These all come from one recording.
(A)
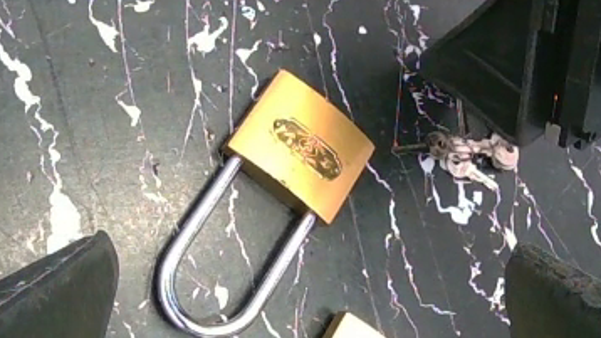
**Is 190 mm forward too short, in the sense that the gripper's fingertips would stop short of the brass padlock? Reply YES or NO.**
NO

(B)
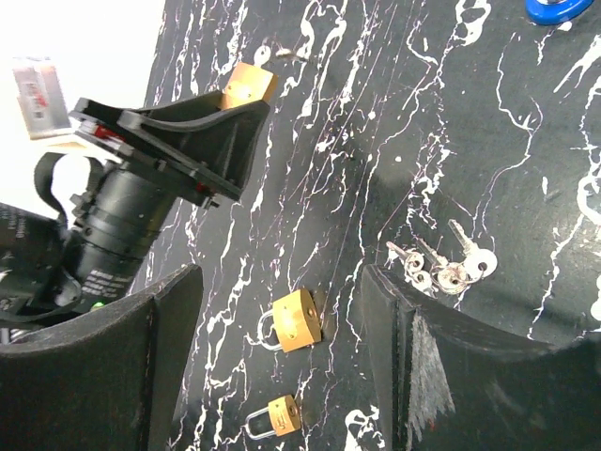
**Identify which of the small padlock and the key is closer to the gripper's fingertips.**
The key

